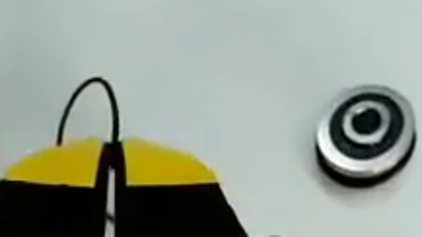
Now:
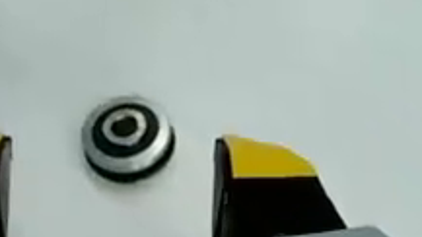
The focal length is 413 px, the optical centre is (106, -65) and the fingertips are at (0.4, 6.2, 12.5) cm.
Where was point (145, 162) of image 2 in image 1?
[390, 161]
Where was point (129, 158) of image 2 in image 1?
[372, 158]
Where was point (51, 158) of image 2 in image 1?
[274, 170]
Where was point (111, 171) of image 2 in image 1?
[351, 176]
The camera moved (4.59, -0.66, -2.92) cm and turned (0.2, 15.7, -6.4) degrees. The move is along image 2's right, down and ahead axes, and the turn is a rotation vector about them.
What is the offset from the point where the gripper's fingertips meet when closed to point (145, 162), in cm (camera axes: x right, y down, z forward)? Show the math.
Match in image 1: (390, 161)
Lens distortion: too large to triangulate
Depth ≈ 15.8 cm
Right of the camera ≈ 1.7 cm
Down from the camera ≈ 9.8 cm
Offset = (right, down, depth) − fingertips = (1.7, 9.8, 15.8) − (0.4, 6.2, 12.5) = (1.3, 3.6, 3.3) cm
Between the fingers? no
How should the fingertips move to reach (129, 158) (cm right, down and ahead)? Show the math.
Match in image 1: (372, 158)
Lens distortion: too large to triangulate
Depth ≈ 15.9 cm
Right of the camera ≈ 1.0 cm
Down from the camera ≈ 9.6 cm
Offset = (right, down, depth) − fingertips = (1.0, 9.6, 15.9) − (0.4, 6.2, 12.5) = (0.6, 3.4, 3.4) cm
Between the fingers? no
